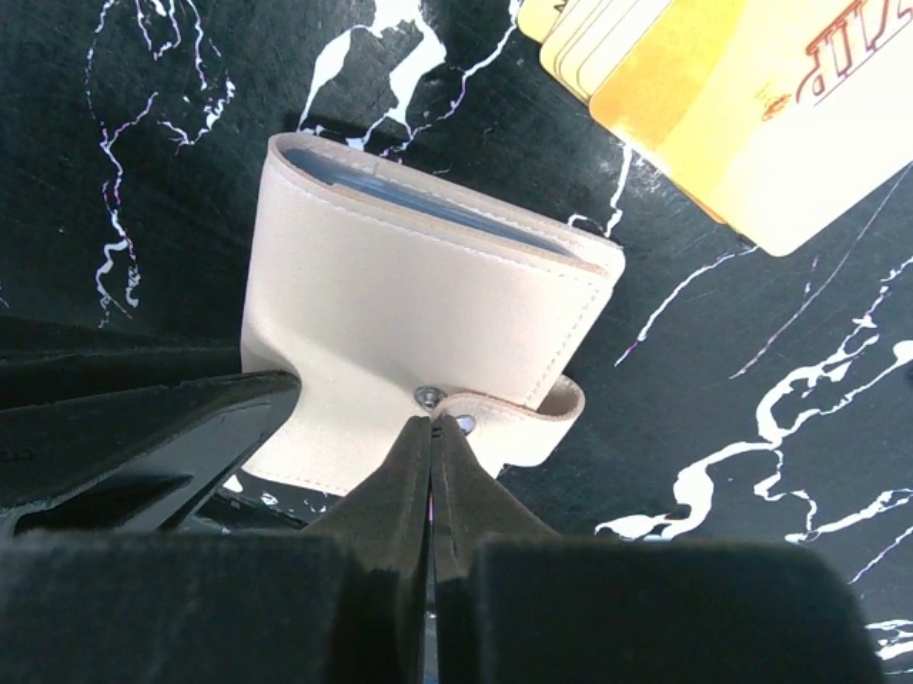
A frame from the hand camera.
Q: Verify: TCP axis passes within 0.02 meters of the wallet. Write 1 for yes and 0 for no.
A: 0
